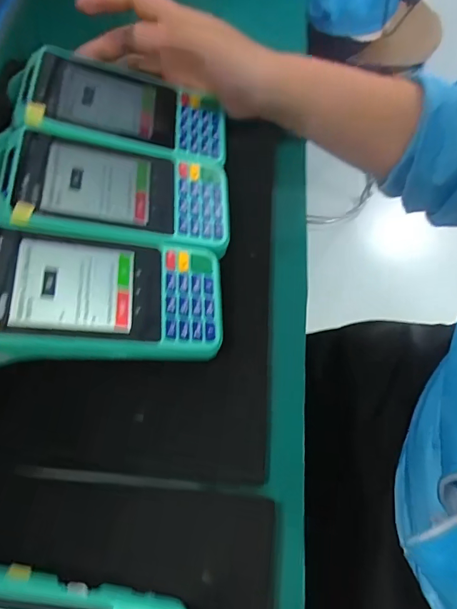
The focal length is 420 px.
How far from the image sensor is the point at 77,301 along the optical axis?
0.24 meters

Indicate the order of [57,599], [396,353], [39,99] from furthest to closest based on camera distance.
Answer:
1. [396,353]
2. [39,99]
3. [57,599]

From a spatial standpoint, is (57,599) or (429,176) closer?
(57,599)

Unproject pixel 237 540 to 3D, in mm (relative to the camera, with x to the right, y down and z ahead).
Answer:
(5, 133, 234)

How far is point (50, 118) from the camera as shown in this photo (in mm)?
285

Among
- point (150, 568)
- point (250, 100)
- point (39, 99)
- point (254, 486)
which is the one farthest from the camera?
point (250, 100)

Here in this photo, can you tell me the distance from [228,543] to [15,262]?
0.20 m

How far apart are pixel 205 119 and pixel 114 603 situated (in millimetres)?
323

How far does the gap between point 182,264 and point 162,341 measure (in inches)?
2.16

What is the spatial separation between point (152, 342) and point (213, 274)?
64 mm

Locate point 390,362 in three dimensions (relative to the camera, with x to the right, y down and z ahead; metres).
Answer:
(0.174, 0.062, 0.454)

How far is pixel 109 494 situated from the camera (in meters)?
0.25

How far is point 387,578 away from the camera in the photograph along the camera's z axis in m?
0.39

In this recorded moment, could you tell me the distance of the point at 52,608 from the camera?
0.609 ft

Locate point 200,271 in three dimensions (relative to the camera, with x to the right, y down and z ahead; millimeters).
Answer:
(-19, -22, 278)

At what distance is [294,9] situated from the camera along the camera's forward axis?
3.072 feet

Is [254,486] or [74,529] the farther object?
[254,486]

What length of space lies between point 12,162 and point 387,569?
45.9cm

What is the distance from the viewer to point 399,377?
1.466ft

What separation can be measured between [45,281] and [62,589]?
0.515 feet

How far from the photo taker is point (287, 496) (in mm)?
249

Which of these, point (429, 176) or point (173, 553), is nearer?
point (173, 553)

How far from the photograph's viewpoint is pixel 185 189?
298 mm
